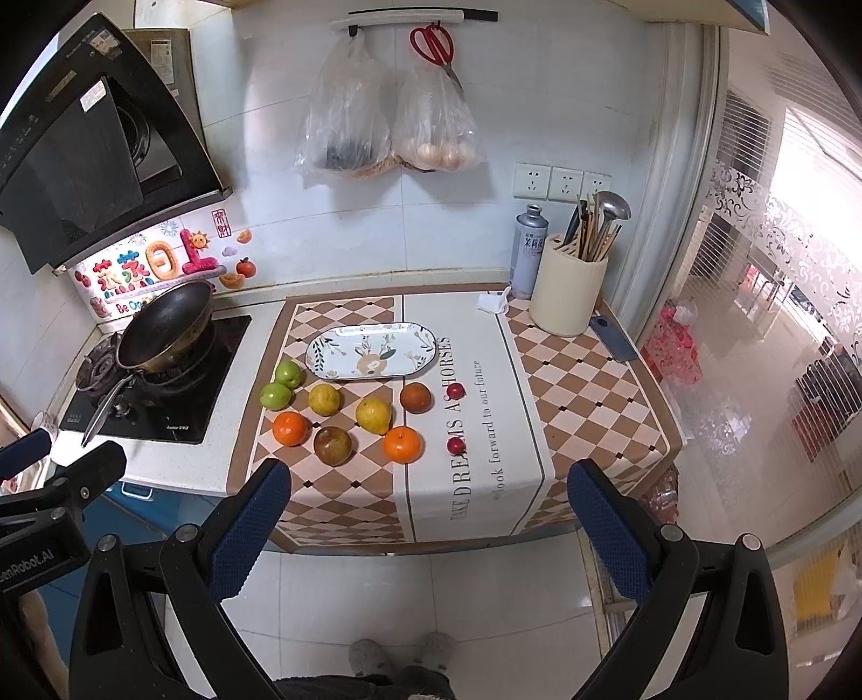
The utensil holder near [567, 282] would fall on which page of a book spread, left or right, if the image is printed mirrored? Answer in JSON. -> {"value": "left"}
Does the utensil holder near [567, 282] appear somewhere other than left of the photo's centre? Answer in JSON. -> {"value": "yes"}
